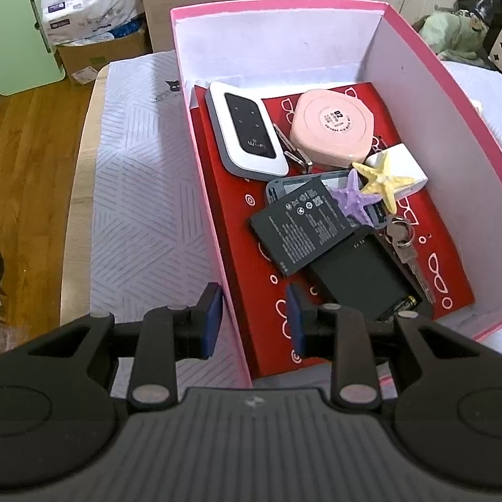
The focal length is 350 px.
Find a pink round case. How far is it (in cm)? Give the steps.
Pixel: (333, 125)
Opposite edges: (293, 120), (373, 137)
Span in the image = √((373 - 293)² + (137 - 120)²) = 82 px
True span ≈ 7.2 cm
Distance = focal length · true span / span in the image = 350 · 7.2 / 82 = 30.7 cm
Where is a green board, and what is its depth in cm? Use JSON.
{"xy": [1, 11], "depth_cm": 97.6}
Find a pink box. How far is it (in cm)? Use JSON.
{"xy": [277, 46], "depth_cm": 31.4}
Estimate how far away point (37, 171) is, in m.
1.14
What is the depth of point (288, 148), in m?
0.31
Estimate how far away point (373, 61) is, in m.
0.34
